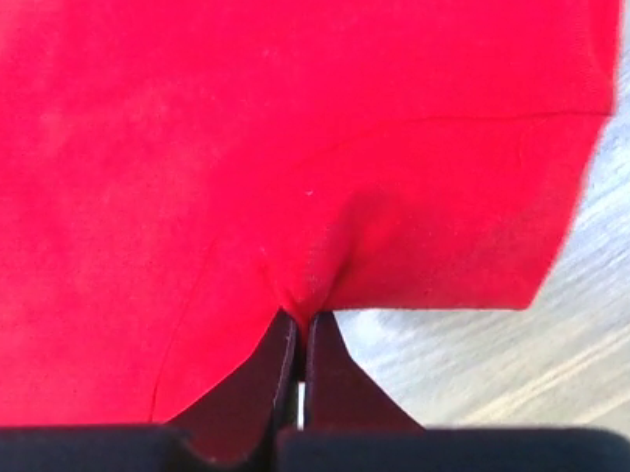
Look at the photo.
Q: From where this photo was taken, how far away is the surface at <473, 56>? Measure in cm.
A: 16.7 centimetres
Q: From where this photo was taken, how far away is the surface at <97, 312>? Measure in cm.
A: 20.2 centimetres
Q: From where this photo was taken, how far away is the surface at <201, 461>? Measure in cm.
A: 4.2 centimetres
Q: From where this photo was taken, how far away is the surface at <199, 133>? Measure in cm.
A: 18.4 centimetres
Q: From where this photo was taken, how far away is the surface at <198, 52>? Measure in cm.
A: 17.8 centimetres
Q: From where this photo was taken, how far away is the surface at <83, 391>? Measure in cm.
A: 21.1 centimetres
